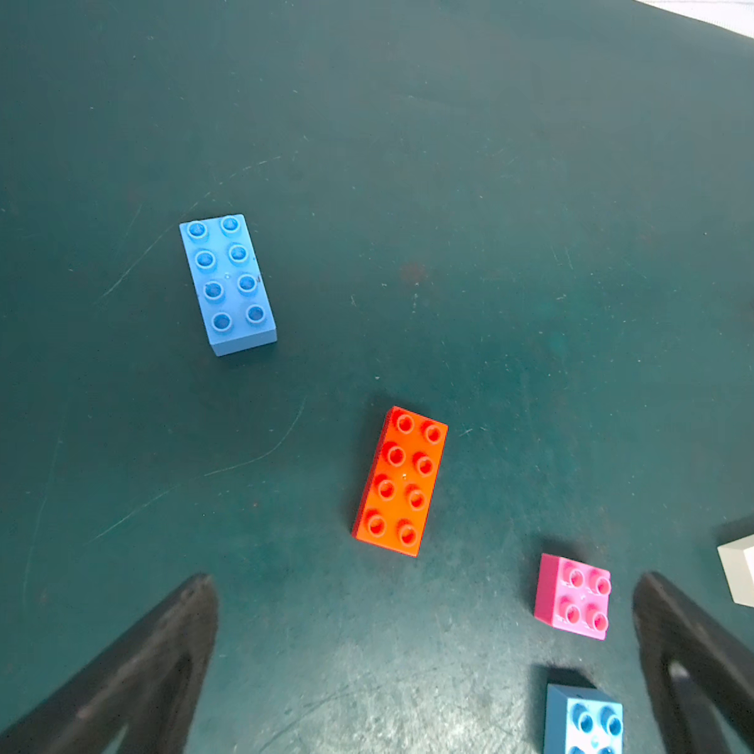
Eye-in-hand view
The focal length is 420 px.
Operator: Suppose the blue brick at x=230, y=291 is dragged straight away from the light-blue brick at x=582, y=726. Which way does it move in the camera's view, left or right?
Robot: left
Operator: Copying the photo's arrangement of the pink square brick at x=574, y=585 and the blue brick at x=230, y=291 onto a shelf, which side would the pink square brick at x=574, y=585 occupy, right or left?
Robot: right
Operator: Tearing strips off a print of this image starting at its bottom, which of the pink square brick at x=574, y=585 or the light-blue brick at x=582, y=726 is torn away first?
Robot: the light-blue brick
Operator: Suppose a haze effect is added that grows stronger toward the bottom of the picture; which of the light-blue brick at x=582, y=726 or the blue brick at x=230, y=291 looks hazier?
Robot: the light-blue brick
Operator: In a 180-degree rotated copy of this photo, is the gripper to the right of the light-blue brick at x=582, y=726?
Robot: yes
